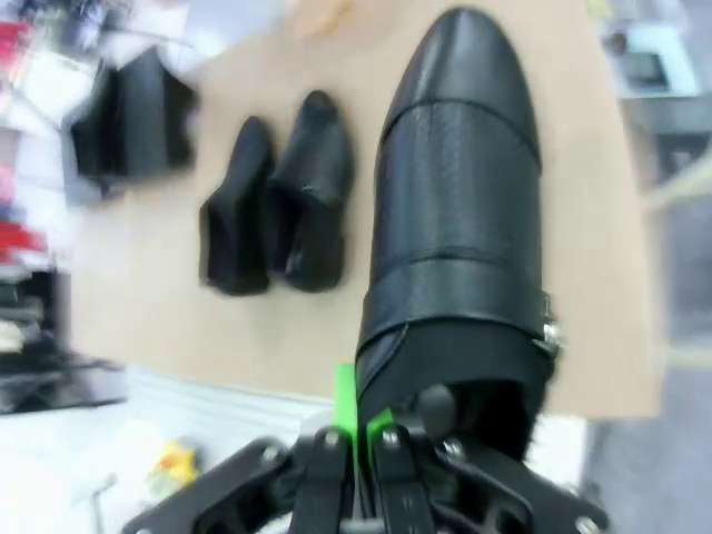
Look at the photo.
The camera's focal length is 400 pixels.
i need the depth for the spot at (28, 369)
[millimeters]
2138 mm
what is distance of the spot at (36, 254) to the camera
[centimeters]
156.8 cm
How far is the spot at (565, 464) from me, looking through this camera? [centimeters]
48.3 cm
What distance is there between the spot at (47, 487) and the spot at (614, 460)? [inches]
60.4 in
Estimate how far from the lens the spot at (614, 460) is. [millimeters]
1015 mm
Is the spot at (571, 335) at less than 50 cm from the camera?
yes
